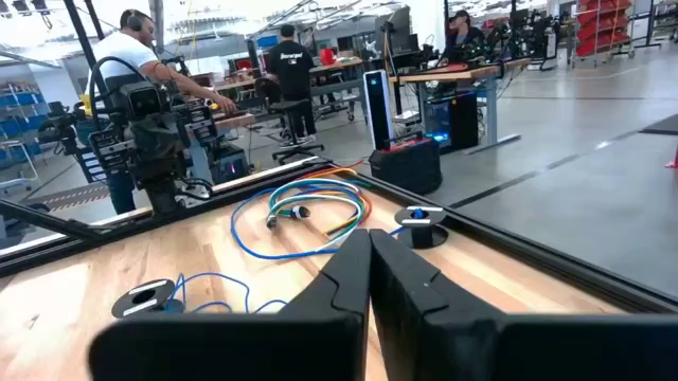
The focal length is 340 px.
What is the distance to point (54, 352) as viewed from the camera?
37.7 centimetres

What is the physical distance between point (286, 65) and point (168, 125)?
359.3cm

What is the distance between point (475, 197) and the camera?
2.338 metres

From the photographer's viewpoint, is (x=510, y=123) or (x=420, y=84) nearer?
(x=420, y=84)

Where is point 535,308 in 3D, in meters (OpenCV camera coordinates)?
(0.182, 0.112, 0.312)

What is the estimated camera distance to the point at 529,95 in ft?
15.956

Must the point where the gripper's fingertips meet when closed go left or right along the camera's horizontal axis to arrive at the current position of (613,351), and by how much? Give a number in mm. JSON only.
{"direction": "right", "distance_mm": 17}

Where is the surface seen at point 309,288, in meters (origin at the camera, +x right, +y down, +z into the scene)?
(-0.005, 0.020, 0.067)

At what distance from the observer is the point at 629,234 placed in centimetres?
166.8

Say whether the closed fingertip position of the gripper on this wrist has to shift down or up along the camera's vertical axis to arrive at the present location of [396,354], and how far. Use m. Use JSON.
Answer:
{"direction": "down", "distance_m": 0.020}

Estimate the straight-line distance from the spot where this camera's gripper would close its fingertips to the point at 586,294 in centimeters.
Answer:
31.3

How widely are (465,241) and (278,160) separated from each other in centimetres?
351.1

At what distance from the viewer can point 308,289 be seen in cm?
6.7

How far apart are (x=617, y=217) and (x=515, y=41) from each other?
1955 mm

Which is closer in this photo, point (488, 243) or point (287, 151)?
point (488, 243)

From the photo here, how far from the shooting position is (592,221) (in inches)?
71.84

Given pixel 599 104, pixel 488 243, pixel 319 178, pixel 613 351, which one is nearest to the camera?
pixel 613 351

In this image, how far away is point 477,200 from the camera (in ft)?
7.482

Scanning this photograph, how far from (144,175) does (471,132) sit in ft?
10.655

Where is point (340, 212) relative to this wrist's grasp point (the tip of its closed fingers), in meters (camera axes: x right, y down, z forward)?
(-0.006, 0.025, 0.485)

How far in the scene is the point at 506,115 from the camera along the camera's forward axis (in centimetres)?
420.8

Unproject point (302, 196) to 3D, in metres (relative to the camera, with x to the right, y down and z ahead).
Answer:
(-0.069, 0.018, 0.667)

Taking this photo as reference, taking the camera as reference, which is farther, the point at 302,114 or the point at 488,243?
the point at 302,114

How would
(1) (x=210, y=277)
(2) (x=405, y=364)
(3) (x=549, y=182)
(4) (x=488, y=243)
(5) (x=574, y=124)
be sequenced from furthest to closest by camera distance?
(5) (x=574, y=124) > (3) (x=549, y=182) > (1) (x=210, y=277) > (4) (x=488, y=243) > (2) (x=405, y=364)

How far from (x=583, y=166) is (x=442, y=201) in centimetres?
108.7

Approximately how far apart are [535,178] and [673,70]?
3.803 meters

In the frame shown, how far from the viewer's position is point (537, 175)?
8.113ft
